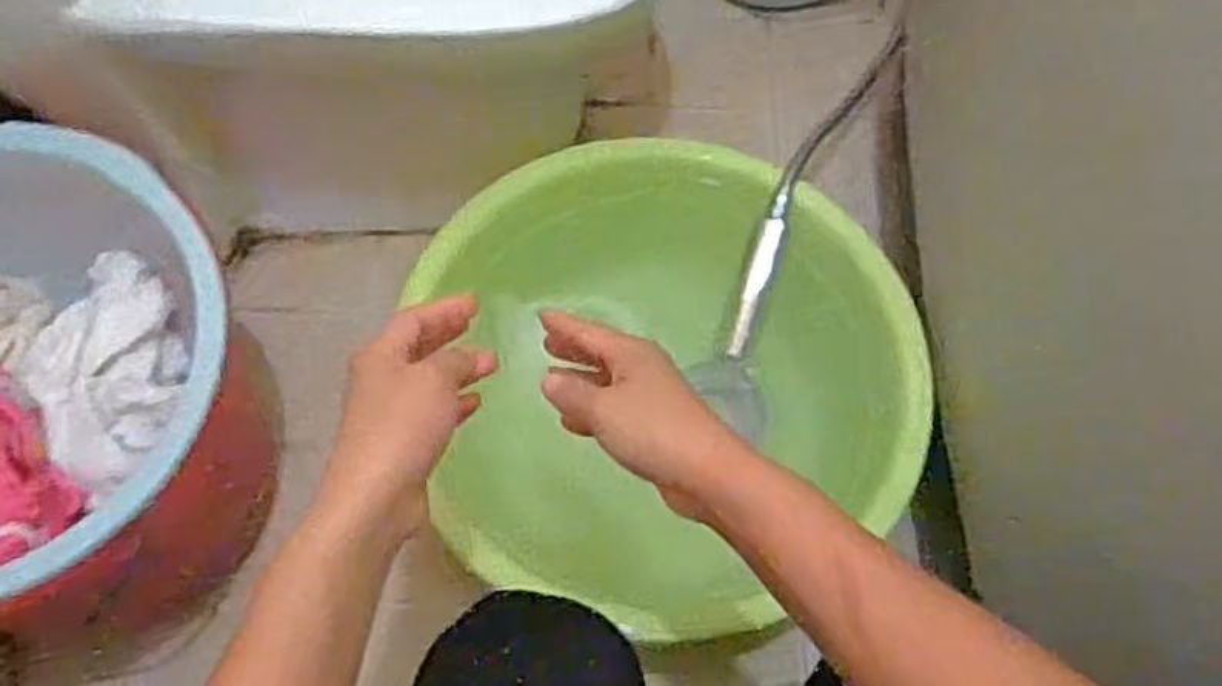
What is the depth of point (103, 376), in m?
0.716
